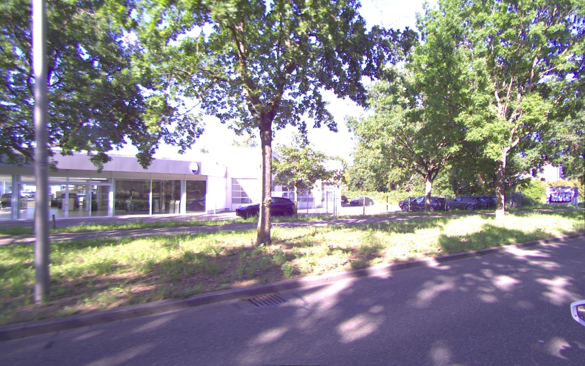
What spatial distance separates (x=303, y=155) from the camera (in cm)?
1744

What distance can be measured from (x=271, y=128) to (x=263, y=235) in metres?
2.86

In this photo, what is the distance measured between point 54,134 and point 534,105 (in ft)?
65.0

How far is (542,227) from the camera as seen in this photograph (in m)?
11.7

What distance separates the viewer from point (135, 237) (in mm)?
8364

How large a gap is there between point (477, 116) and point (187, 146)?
10.4 meters

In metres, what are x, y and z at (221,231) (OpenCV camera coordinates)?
(-2.28, 1.38, 9.39)

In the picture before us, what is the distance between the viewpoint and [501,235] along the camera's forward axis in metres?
9.25

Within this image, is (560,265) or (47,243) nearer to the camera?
(560,265)

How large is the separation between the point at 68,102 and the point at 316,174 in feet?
38.0

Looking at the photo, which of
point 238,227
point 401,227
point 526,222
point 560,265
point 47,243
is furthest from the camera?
point 526,222

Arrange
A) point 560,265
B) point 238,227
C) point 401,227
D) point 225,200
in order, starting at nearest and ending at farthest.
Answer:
point 560,265
point 238,227
point 401,227
point 225,200

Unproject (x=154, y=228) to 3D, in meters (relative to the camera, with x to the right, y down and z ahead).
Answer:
(-4.84, 1.45, 10.39)

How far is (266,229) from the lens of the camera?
7.59 m

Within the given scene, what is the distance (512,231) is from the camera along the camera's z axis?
32.2 ft

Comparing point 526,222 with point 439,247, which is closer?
point 439,247

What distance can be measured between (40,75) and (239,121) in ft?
18.8

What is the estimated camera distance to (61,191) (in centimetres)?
2159

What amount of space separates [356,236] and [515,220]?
9.13 metres

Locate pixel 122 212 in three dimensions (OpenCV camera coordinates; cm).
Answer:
(-1368, 211, 2385)

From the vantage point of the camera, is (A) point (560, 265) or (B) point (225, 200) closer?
(A) point (560, 265)

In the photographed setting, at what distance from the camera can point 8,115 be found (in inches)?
397

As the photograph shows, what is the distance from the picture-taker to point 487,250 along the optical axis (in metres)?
7.95
